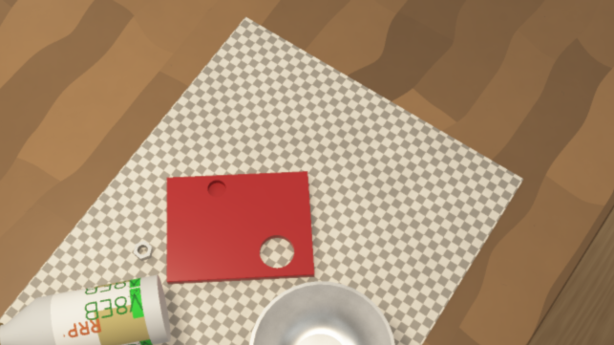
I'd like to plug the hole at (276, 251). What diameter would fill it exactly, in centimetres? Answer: 3.4
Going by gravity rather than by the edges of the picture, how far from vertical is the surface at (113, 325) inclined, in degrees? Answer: 62
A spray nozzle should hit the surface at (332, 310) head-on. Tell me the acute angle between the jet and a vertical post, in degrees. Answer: 47
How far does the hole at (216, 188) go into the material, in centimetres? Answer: 0.8
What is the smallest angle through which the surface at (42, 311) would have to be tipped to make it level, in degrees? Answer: 20
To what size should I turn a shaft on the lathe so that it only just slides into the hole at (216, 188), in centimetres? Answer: 1.9
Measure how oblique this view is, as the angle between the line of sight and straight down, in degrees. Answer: 24
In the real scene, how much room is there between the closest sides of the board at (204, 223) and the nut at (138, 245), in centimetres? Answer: 1.5
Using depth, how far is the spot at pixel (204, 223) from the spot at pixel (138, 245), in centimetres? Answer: 6.7
